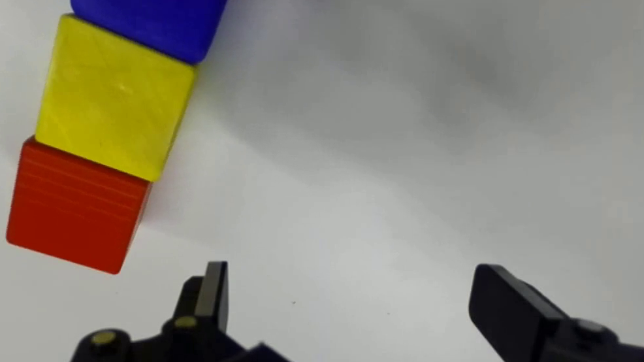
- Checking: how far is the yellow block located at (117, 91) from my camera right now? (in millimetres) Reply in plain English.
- Along the camera's viewing axis, the yellow block located at (117, 91) is 166 millimetres out.
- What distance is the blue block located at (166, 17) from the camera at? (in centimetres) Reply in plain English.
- In camera coordinates, the blue block located at (166, 17) has a depth of 16 centimetres.
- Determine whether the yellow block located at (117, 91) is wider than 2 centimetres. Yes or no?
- Yes
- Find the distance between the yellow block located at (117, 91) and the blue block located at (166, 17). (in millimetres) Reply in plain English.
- Straight-line distance, the yellow block located at (117, 91) to the blue block located at (166, 17): 32 millimetres.
